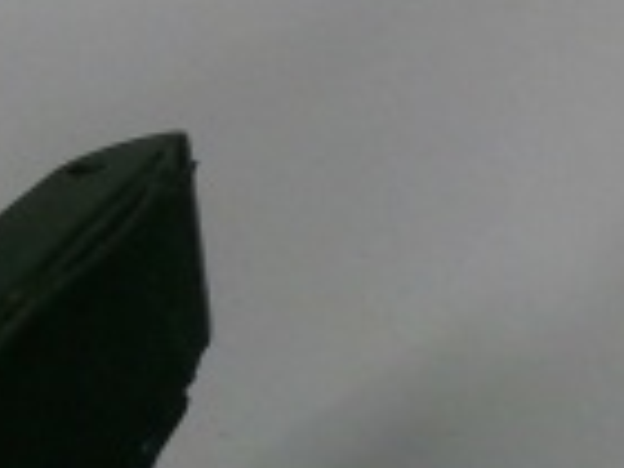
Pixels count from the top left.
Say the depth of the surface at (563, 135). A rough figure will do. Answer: Approximately 161 millimetres.
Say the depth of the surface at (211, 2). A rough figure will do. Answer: Approximately 184 millimetres.
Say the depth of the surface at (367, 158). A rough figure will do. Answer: Approximately 163 millimetres.
